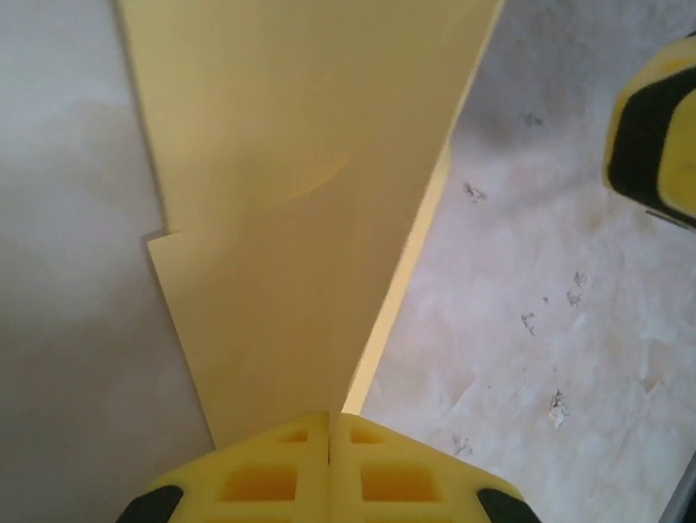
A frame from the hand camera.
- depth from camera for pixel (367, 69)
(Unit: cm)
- 13.3 cm.
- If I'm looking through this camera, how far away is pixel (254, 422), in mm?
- 104 mm.
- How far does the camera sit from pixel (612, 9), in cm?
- 25.2 cm.
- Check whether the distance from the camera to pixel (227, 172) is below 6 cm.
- Nope.
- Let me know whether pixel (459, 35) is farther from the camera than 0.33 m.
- Nope.
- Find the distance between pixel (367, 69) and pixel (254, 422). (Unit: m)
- 0.096 m.
